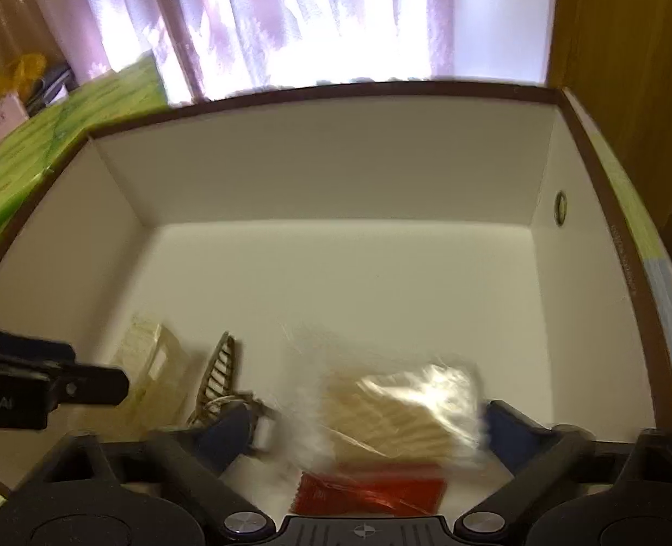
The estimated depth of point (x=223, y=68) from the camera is 1252mm.
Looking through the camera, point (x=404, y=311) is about 250mm away.
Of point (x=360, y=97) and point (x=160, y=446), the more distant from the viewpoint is point (x=360, y=97).
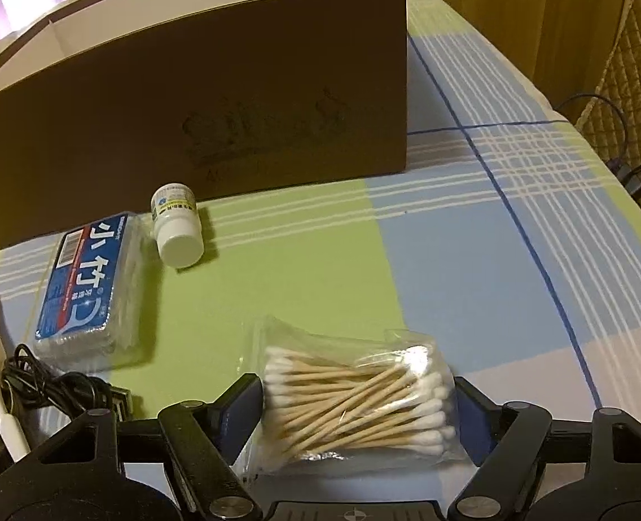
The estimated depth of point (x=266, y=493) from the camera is 130mm.
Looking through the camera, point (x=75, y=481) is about 56mm away.
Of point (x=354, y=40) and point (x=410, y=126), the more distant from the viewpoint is point (x=410, y=126).
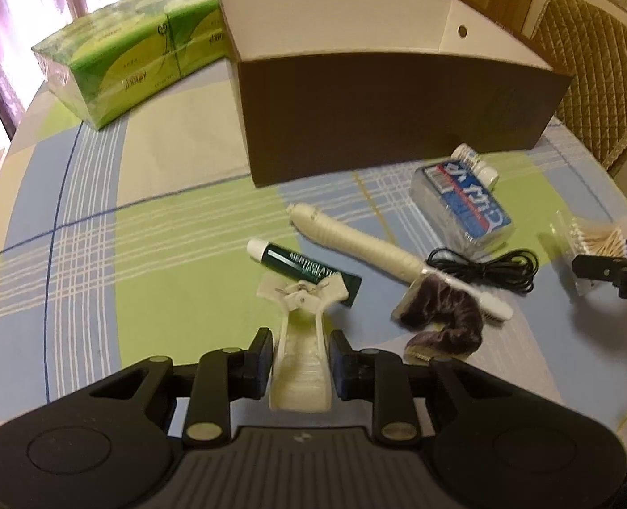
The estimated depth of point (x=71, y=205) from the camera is 259mm.
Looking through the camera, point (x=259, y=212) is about 264mm away.
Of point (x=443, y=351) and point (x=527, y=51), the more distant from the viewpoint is point (x=527, y=51).
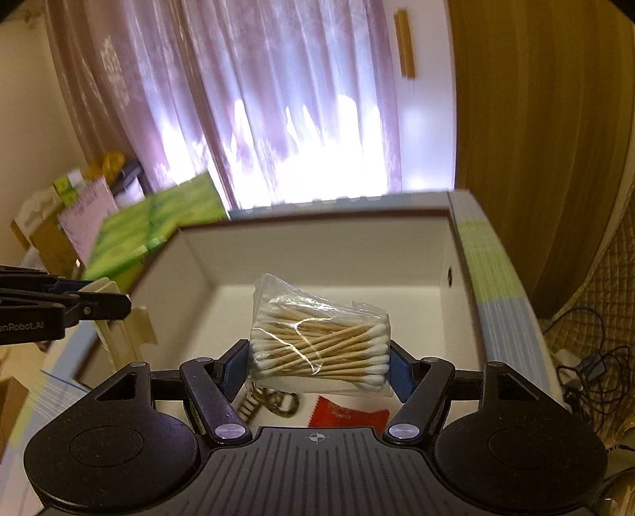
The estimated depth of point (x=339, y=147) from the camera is 1310mm.
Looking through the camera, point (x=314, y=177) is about 1438mm away.
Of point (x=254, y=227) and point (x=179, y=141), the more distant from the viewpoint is point (x=179, y=141).
